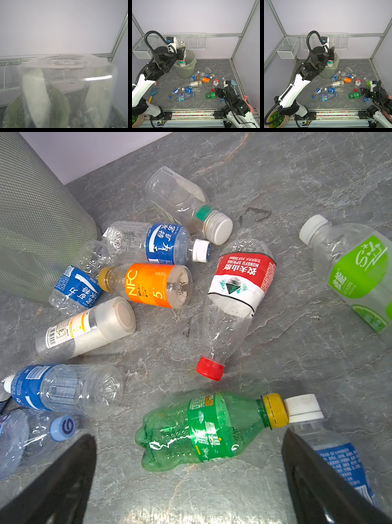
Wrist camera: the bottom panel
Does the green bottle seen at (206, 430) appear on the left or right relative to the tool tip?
right

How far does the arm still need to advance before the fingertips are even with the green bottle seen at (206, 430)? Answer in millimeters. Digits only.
84

